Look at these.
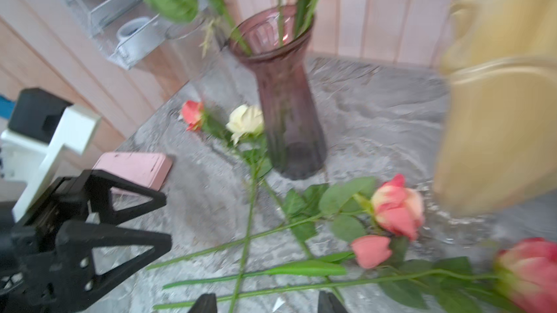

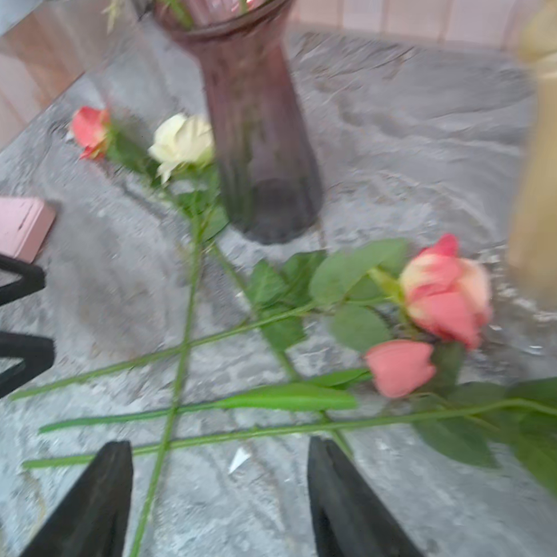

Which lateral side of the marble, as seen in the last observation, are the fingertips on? left
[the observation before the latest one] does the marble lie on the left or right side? right
